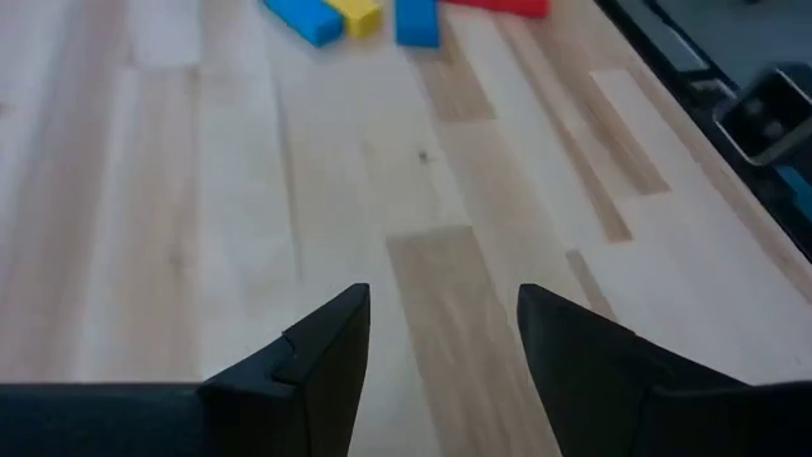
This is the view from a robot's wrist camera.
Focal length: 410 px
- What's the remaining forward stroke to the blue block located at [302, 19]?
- 20.8cm.
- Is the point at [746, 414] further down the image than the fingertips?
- Yes.
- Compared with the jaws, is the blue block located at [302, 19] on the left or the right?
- Left.
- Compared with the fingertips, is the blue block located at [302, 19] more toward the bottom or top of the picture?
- Top.
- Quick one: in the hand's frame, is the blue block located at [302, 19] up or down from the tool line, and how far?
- Up: 9.6cm.
